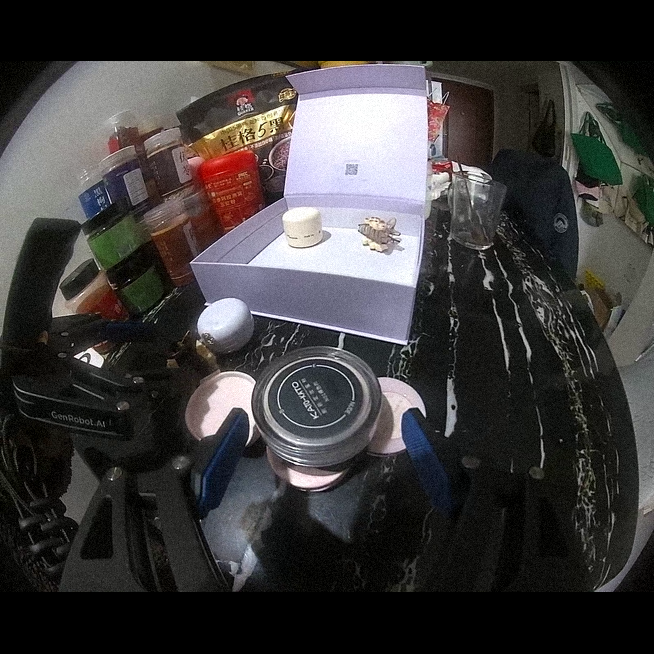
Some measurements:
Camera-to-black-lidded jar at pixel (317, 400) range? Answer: Approximately 12.0 centimeters.
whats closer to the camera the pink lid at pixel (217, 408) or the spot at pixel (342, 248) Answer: The pink lid at pixel (217, 408).
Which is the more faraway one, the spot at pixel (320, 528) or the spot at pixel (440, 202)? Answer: The spot at pixel (440, 202).
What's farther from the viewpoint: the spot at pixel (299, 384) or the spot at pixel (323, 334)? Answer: The spot at pixel (323, 334).
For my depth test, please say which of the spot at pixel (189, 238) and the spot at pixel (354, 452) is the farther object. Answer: The spot at pixel (189, 238).
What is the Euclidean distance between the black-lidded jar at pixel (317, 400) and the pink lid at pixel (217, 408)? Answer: Approximately 8.3 centimeters.
